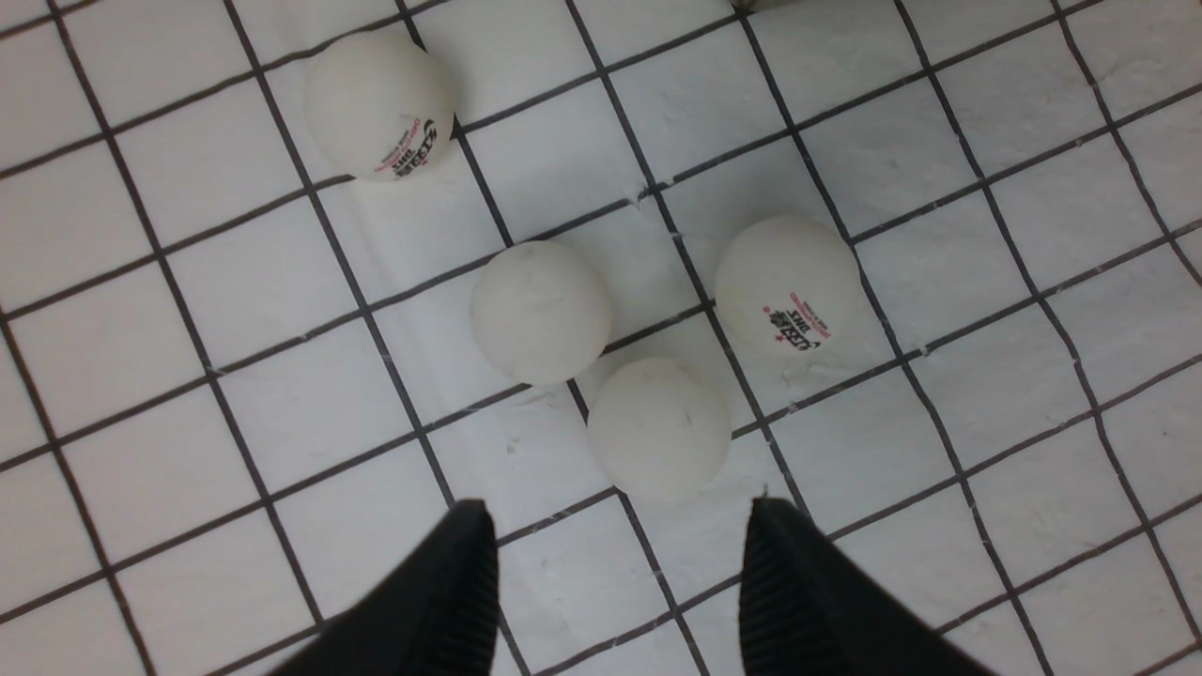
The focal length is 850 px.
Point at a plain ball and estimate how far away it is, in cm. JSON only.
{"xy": [540, 294], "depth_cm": 22.1}
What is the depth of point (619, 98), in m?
0.263
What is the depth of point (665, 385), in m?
0.225
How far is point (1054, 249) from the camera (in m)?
0.270
